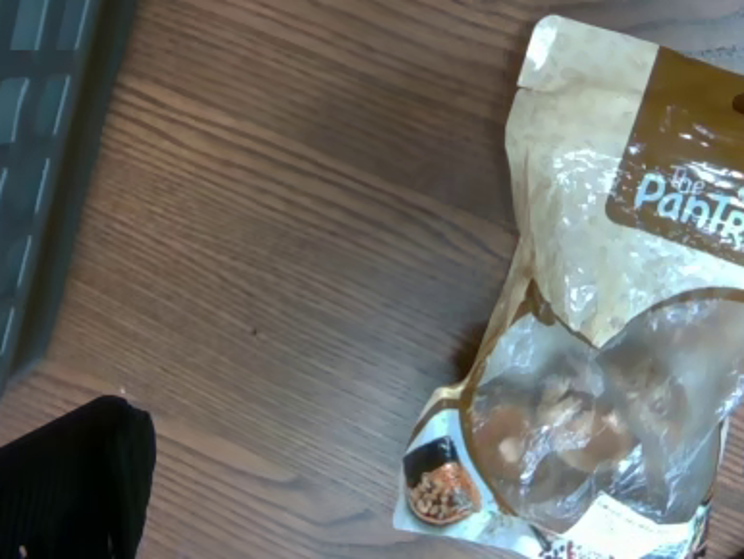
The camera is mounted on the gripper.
1. Is the Pantree pouch at (725, 199) leftward or rightward of the gripper?
right
2. Forward distance along the approach axis, fingertips to the Pantree pouch at (725, 199)? I need it in cm. Number only.
12.2
